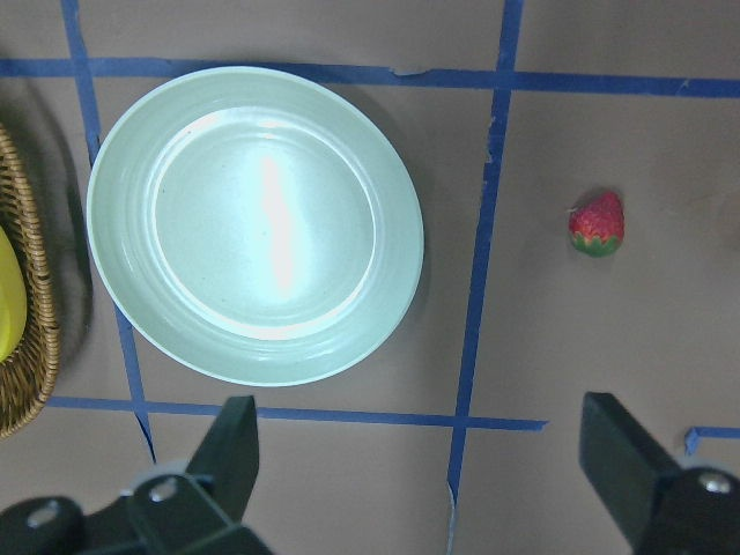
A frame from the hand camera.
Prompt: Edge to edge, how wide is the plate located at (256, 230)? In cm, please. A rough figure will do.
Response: Roughly 19 centimetres.

